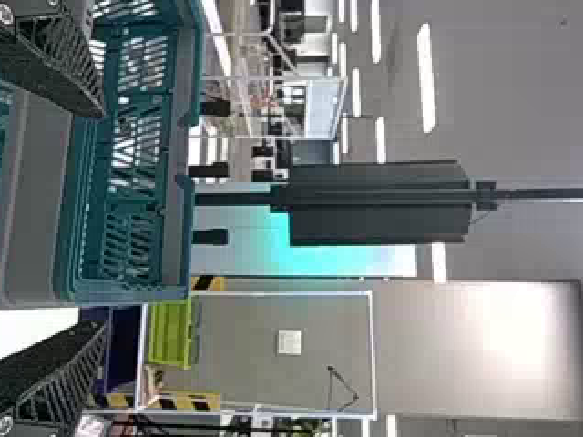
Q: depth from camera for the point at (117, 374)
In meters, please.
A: 1.84 metres
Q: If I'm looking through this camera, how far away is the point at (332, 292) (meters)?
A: 2.02 metres
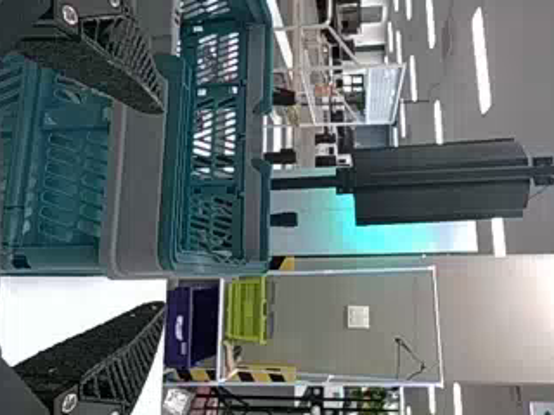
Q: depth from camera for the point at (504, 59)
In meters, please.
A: 3.60 metres
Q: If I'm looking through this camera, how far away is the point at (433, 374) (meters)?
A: 1.98 metres
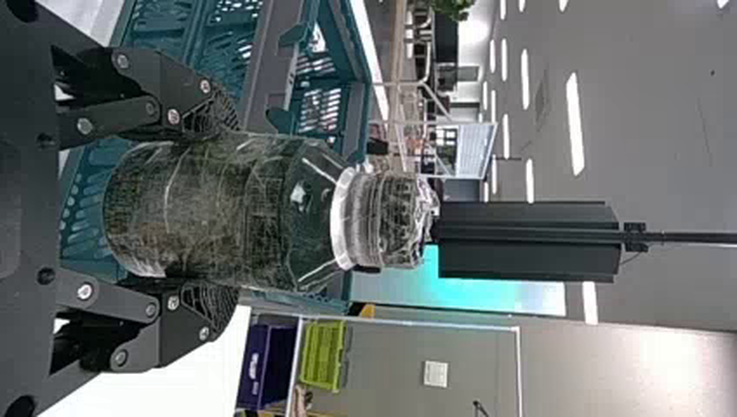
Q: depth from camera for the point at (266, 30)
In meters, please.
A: 0.39 metres
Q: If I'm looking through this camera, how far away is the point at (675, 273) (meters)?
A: 2.49 metres
